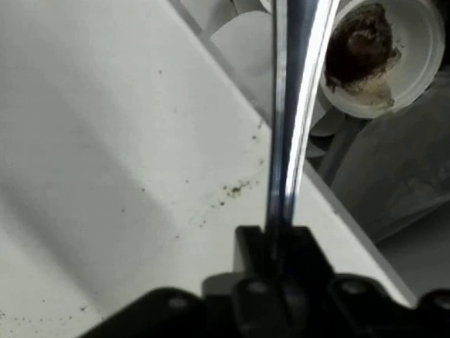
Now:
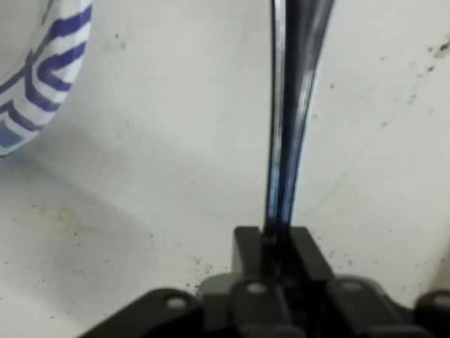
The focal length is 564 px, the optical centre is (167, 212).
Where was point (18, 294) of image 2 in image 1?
out of view
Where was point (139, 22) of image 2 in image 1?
[0, 80]
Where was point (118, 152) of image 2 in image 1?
out of view
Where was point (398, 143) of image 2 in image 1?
[185, 256]
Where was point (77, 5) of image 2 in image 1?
out of view
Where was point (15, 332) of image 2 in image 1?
out of view
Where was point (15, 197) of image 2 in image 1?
out of view
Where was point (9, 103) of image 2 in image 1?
out of view
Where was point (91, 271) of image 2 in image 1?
out of view
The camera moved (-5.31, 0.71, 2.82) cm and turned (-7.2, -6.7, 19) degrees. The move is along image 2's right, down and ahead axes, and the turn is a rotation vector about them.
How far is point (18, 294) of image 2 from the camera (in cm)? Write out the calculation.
In image 1: out of view, so can't triangulate
Depth ≈ 28.8 cm
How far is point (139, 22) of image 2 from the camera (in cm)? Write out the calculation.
In image 1: (0, 80)
Lens distortion: small
Corrected for the turn = (0, 80) rotated by (7.2, 6.7, -19) degrees = (19, 61)
Shift in x = 19 − 139 = -120 px
Pixels from centre = 19 − 167 = -148 px
Depth = (focal length × move right − pixels from centre × move ahead) ÷ shift = (564 × (-5.31) − (-148) × 2.82) ÷ (-120) = (-2994.84 − (-417.36)) ÷ (-120) = -2577.48 ÷ (-120) = 21.5 cm
